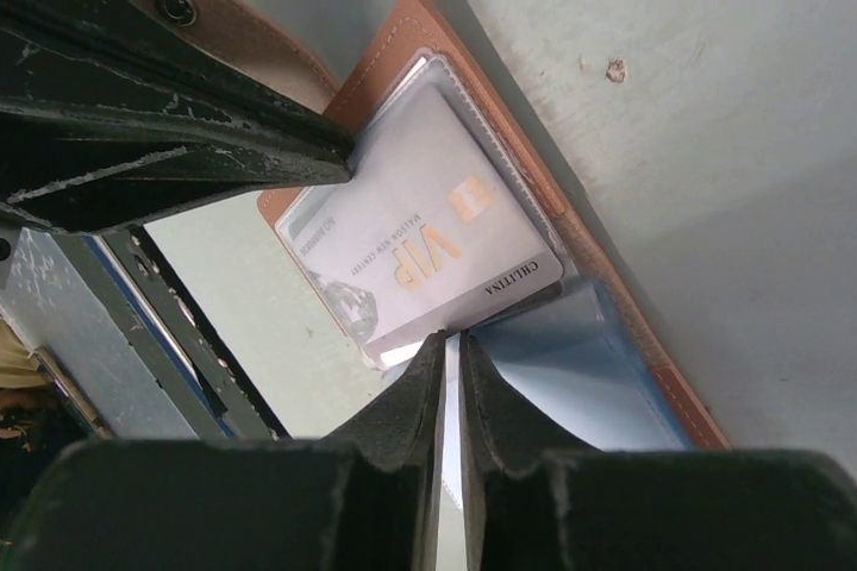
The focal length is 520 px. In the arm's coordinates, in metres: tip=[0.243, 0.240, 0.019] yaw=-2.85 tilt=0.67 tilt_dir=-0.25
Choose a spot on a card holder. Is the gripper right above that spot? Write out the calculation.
Card holder: at (416, 30)
Going straight down, the gripper lands at: (470, 326)
Gap right in the picture ≈ -0.011 m
Gap up in the picture ≈ 0.081 m
Picture right, in the arm's axes = (cos(yaw), sin(yaw)) = (cos(-2.85), sin(-2.85)) = (-0.958, -0.287)
Picture up, in the arm's axes = (-sin(yaw), cos(yaw)) = (0.287, -0.958)
Move = gap right · picture right + gap up · picture up = -0.011 · (-0.958, -0.287) + 0.081 · (0.287, -0.958) = (0.034, -0.074) m
Target = tip + move = (0.243, 0.240) + (0.034, -0.074) = (0.277, 0.166) m
Distance to move = √(0.034² + (-0.074)²) = 0.081 m
Lined up (within 0.02 m)? 0.081 ≥ 0.02, so no
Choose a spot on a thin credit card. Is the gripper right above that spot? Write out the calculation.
Thin credit card: at (416, 243)
Going straight down, the gripper lands at: (470, 326)
Gap right in the picture ≈ -0.011 m
Gap up in the picture ≈ 0.028 m
Picture right, in the arm's axes = (cos(yaw), sin(yaw)) = (cos(-2.85), sin(-2.85)) = (-0.958, -0.287)
Picture up, in the arm's axes = (-sin(yaw), cos(yaw)) = (0.287, -0.958)
Move = gap right · picture right + gap up · picture up = -0.011 · (-0.958, -0.287) + 0.028 · (0.287, -0.958) = (0.019, -0.024) m
Target = tip + move = (0.243, 0.240) + (0.019, -0.024) = (0.262, 0.216) m
Distance to move = √(0.019² + (-0.024)²) = 0.031 m
Lined up (within 0.02 m)? 0.031 ≥ 0.02, so no
